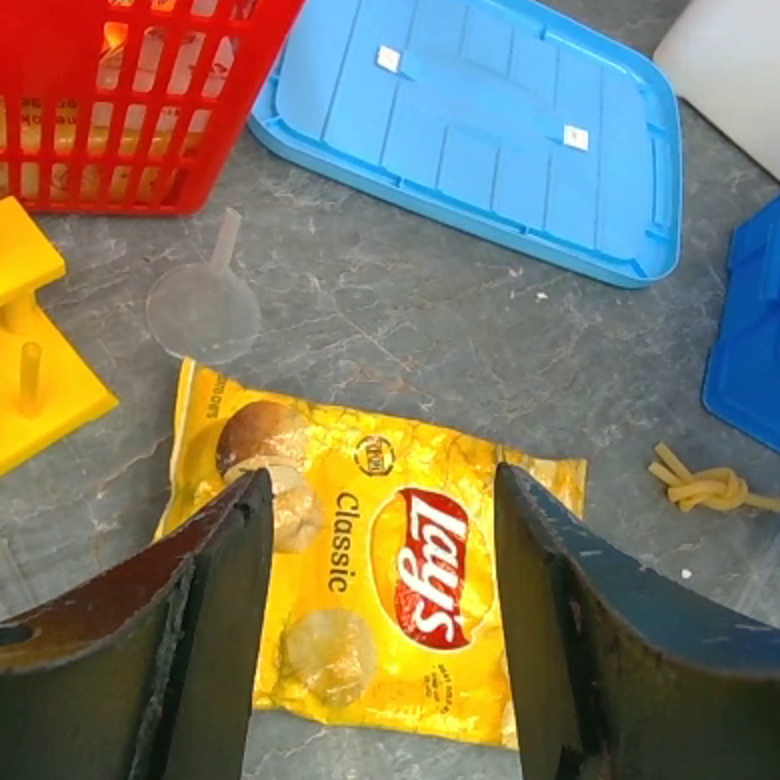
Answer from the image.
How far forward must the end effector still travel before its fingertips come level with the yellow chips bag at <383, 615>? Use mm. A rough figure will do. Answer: 86 mm
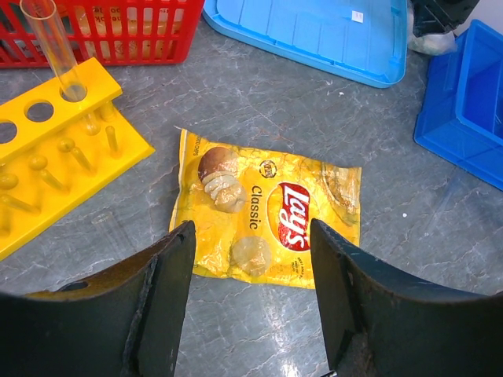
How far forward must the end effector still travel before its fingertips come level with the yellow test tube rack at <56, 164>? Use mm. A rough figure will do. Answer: 147 mm
